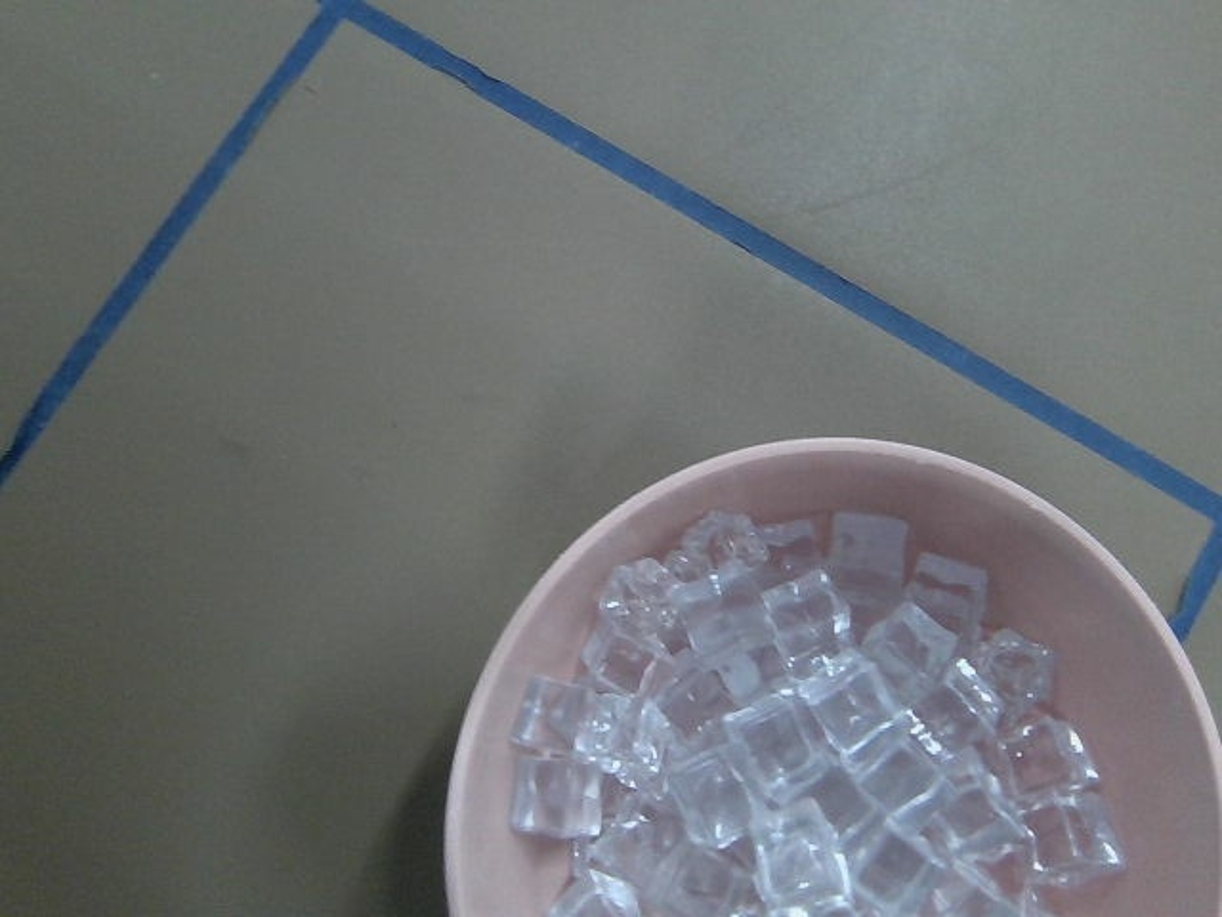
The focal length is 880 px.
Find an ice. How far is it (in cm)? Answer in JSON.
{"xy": [558, 803], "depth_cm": 27.1}
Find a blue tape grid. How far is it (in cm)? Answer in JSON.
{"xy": [180, 220], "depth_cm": 34.5}
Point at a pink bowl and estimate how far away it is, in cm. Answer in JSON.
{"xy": [1127, 688], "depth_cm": 25.3}
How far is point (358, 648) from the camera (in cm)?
32.6
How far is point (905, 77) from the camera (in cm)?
35.6
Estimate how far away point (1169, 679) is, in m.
0.238
